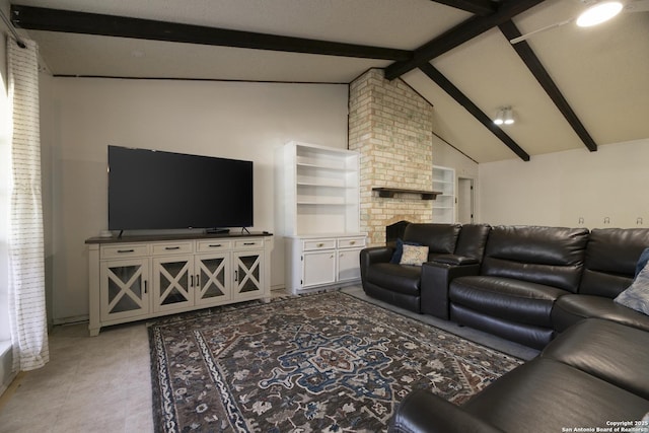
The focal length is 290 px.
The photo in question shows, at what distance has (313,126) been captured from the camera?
4.48 m

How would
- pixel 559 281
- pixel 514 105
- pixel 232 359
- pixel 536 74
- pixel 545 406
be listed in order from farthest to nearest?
pixel 514 105, pixel 536 74, pixel 559 281, pixel 232 359, pixel 545 406

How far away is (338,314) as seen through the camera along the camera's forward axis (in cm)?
302

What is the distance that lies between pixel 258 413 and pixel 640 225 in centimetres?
643

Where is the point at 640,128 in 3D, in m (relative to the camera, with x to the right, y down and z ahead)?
(4.90, -1.37, 4.53)

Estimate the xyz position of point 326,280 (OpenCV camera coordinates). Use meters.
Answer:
(0.02, 0.88, 4.01)

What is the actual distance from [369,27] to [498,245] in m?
2.71

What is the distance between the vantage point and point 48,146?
2.78 m

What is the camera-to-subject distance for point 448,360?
208cm

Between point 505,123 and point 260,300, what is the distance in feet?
15.3

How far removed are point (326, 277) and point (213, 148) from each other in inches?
87.9

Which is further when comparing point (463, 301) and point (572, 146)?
point (572, 146)

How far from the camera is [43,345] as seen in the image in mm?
1986

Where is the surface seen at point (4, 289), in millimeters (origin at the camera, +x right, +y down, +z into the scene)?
(-2102, 480, 1920)

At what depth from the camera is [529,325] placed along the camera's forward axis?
2.23 meters

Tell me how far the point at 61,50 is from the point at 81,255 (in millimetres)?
1884

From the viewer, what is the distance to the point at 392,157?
184 inches

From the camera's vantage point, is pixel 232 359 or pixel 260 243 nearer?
pixel 232 359

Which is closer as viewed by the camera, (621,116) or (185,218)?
(185,218)

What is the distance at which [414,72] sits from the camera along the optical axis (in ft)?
15.1

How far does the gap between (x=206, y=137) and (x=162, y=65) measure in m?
0.85

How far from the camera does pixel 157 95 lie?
10.9ft

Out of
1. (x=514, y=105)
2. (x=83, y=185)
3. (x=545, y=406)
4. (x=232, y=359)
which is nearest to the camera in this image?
(x=545, y=406)
